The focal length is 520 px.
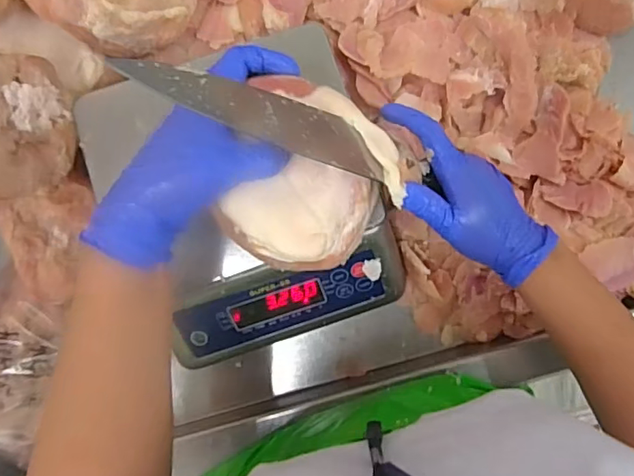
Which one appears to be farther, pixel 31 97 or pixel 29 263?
pixel 29 263

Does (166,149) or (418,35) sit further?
(418,35)

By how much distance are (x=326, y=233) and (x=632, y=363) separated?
23.5 centimetres

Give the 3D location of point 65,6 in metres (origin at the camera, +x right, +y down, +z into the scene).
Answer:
(-0.206, -0.193, 0.438)

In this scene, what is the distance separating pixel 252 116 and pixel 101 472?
8.57 inches

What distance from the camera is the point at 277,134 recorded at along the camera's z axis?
30.1cm

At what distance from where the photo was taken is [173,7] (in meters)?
0.487

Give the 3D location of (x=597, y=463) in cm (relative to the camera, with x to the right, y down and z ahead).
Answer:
(13.7, 10.8, 25.8)

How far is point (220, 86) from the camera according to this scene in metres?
0.284

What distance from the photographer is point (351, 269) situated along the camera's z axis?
19.08 inches

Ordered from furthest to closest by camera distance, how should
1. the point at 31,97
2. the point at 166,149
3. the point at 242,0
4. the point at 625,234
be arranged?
1. the point at 242,0
2. the point at 625,234
3. the point at 31,97
4. the point at 166,149

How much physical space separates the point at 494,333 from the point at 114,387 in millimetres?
339

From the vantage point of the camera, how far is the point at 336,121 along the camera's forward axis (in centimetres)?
35.7

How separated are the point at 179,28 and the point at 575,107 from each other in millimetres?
407

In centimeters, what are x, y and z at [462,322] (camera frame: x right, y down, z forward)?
(14.5, 8.1, 52.0)

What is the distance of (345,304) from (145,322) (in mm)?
205

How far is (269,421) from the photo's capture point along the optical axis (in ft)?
1.694

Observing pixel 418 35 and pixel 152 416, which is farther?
pixel 418 35

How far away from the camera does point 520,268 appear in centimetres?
39.2

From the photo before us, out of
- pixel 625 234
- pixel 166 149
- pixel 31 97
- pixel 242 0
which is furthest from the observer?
pixel 242 0

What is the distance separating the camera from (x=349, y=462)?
0.301 meters

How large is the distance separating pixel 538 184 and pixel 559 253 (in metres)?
0.131

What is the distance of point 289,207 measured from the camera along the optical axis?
363mm
